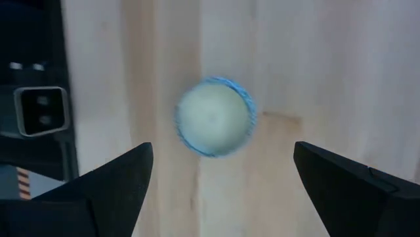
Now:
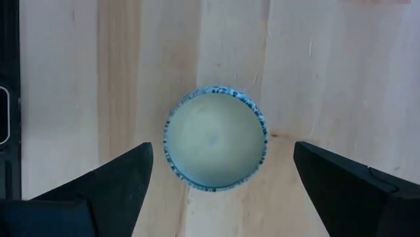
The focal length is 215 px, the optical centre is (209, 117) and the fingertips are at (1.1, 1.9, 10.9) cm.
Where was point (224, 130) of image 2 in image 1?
[220, 112]
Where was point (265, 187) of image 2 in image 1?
[258, 155]
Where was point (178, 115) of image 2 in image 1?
[186, 102]
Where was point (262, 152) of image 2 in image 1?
[249, 126]
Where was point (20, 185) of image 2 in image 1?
[76, 160]
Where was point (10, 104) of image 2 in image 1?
[67, 100]
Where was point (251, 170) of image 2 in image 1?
[241, 140]
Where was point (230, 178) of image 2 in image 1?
[227, 147]
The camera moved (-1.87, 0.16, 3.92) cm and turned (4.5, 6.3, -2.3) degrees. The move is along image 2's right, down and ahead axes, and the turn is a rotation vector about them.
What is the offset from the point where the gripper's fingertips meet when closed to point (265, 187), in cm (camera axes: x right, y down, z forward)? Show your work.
Match in image 1: (258, 155)
Lens distortion: small
With the camera's turn undone = (258, 155) rotated by (-4.5, -6.3, 2.3) degrees = (232, 173)
Disparity in x = 232 - 265 = -33 px
Pixels from centre = 232 - 209 = 23 px
Depth = (focal length * move right - pixels from centre * move ahead) / disparity = (215 * (-1.87) - 23 * 3.92) / (-33) = (-402.05 - 90.16) / (-33) = -492.21 / (-33) = 14.9 cm
Right of the camera = (x - centre x) * depth / focal length = (265 - 209) * 14.9 / 215 = 3.9 cm
Down from the camera = (y - centre y) * depth / focal length = (187 - 117) * 14.9 / 215 = 4.9 cm
From the fingertips = (right, down, depth) - fingertips = (3.9, 4.9, 14.9) - (1.1, 1.9, 10.9) = (2.8, 3.0, 4.0) cm
Would closing now pinch that exact spot? no
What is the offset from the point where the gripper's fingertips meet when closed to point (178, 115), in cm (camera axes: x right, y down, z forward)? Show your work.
Match in image 1: (186, 102)
Lens distortion: small
With the camera's turn undone = (186, 102) rotated by (-4.5, -6.3, 2.3) degrees = (162, 117)
Disparity in x = 162 - 178 = -16 px
Pixels from centre = 162 - 209 = -47 px
Depth = (focal length * move right - pixels from centre * move ahead) / disparity = (215 * (-1.87) - (-47) * 3.92) / (-16) = (-402.05 - (-184.24)) / (-16) = -217.81 / (-16) = 13.6 cm
Right of the camera = (x - centre x) * depth / focal length = (178 - 209) * 13.6 / 215 = -2.0 cm
Down from the camera = (y - centre y) * depth / focal length = (115 - 117) * 13.6 / 215 = -0.1 cm
From the fingertips = (right, down, depth) - fingertips = (-2.0, -0.1, 13.6) - (1.1, 1.9, 10.9) = (-3.1, -2.0, 2.7) cm
Would closing now pinch that exact spot? no
